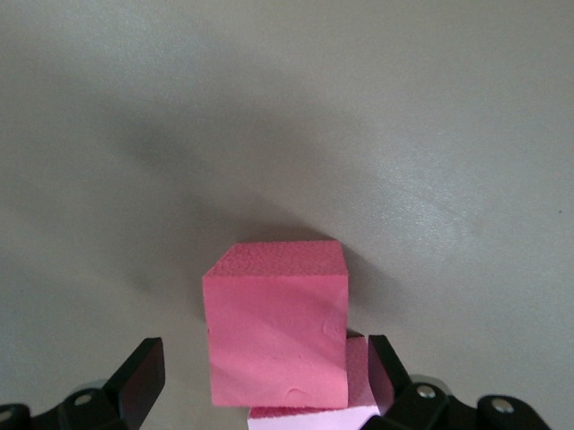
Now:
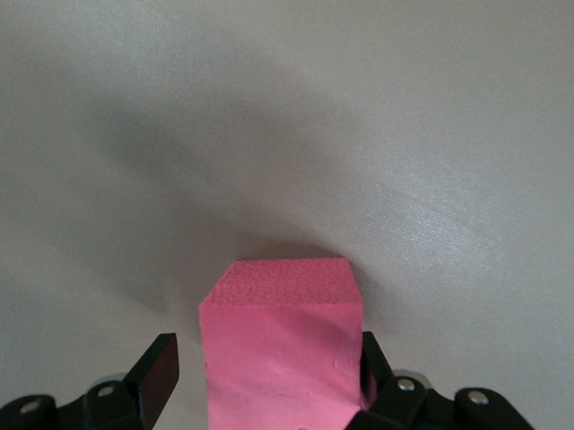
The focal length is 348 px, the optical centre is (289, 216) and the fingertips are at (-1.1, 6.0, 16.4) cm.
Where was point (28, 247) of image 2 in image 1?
[32, 237]
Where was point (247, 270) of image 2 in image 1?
[246, 250]
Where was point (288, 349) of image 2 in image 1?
[282, 317]
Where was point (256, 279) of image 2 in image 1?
[254, 256]
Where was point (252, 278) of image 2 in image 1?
[251, 256]
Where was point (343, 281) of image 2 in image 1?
[333, 258]
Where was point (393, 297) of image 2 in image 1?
[378, 275]
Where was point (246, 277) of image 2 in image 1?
[245, 255]
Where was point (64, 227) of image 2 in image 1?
[65, 217]
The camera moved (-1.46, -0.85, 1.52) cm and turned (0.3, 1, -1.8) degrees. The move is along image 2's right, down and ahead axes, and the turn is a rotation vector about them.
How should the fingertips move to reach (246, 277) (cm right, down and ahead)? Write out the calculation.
Match in image 1: (245, 255)
Lens distortion: small
Corrected for the turn = (245, 255) rotated by (-0.3, -1, 1.8) degrees = (238, 255)
Shift in y = 255 − 277 = -22 px
Pixels from centre = 255 − 216 = 39 px
Depth = (focal length × move down − pixels from centre × move ahead) / shift = (348 × (-0.85) − 39 × 1.52) / (-22) = (-295.8 − 59.28) / (-22) = -355.08 / (-22) = 16.1 cm
Right of the camera = (x − centre x) × depth / focal length = (246 − 289) × 16.1 / 348 = -2.0 cm
Down from the camera = (y − centre y) × depth / focal length = (277 − 216) × 16.1 / 348 = 2.8 cm
From the fingertips = (right, down, depth) − fingertips = (-2.0, 2.8, 16.1) − (-1.1, 6.0, 16.4) = (-0.9, -3.2, -0.3) cm
Between the fingers? no
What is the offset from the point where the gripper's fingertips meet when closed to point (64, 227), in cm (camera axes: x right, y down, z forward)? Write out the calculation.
Match in image 1: (65, 217)
Lens distortion: small
Corrected for the turn = (65, 217) rotated by (-0.3, -1, 1.8) degrees = (56, 212)
Shift in y = 212 − 227 = -15 px
Pixels from centre = 212 − 216 = -4 px
Depth = (focal length × move down − pixels from centre × move ahead) / shift = (348 × (-0.85) − (-4) × 1.52) / (-15) = (-295.8 − (-6.08)) / (-15) = -289.72 / (-15) = 19.3 cm
Right of the camera = (x − centre x) × depth / focal length = (64 − 289) × 19.3 / 348 = -12.5 cm
Down from the camera = (y − centre y) × depth / focal length = (227 − 216) × 19.3 / 348 = 0.6 cm
From the fingertips = (right, down, depth) − fingertips = (-12.5, 0.6, 19.3) − (-1.1, 6.0, 16.4) = (-11.4, -5.4, 2.9) cm
Between the fingers? no
